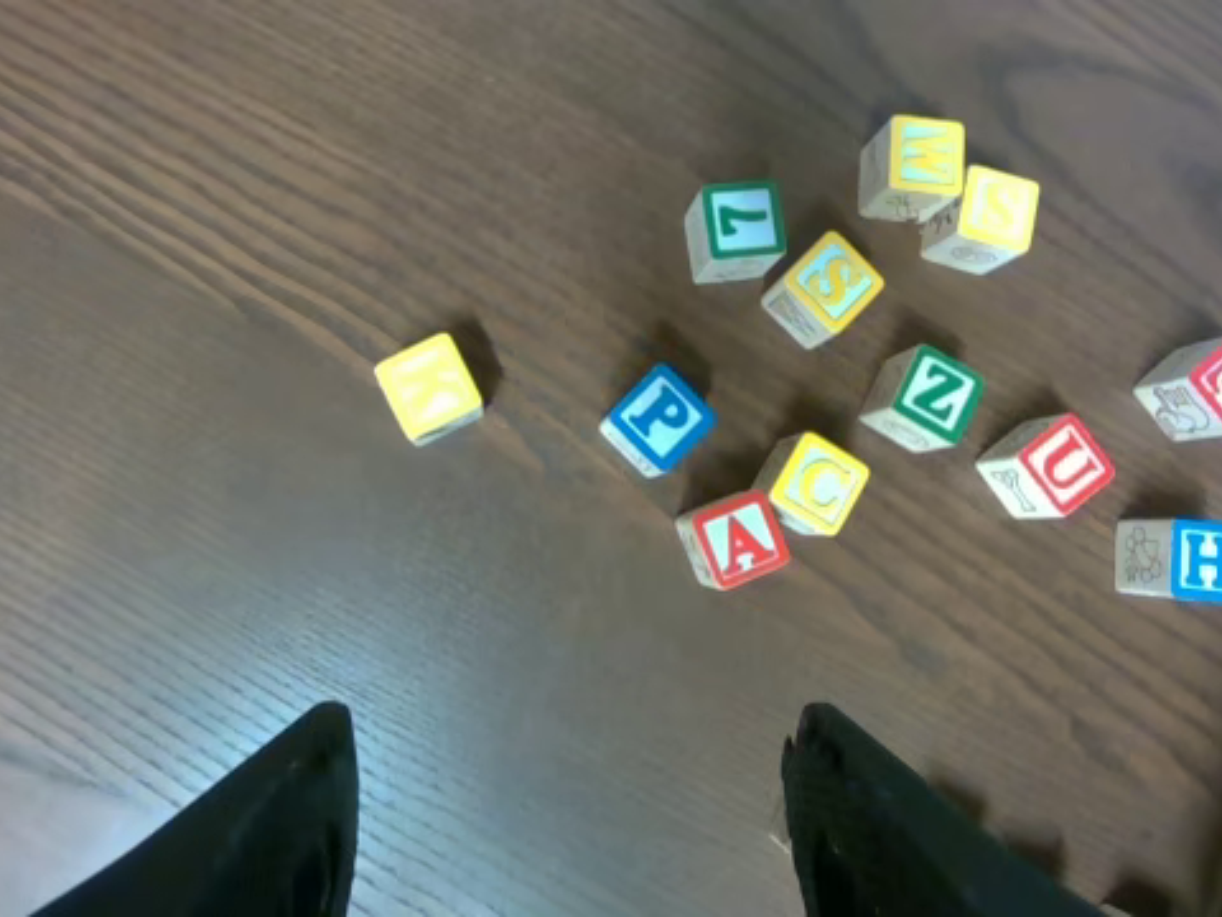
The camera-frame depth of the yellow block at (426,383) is 30.2 cm.
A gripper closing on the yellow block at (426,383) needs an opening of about 3.0 cm.
